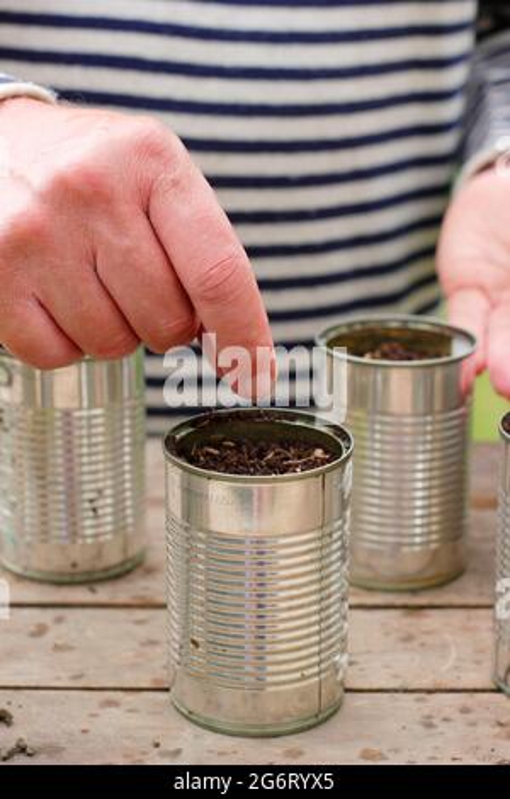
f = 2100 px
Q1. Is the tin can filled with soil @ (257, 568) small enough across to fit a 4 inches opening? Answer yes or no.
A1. Yes

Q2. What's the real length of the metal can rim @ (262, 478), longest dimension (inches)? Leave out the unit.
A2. 3.0

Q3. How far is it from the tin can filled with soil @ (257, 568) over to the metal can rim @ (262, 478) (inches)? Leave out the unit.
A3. 1.5

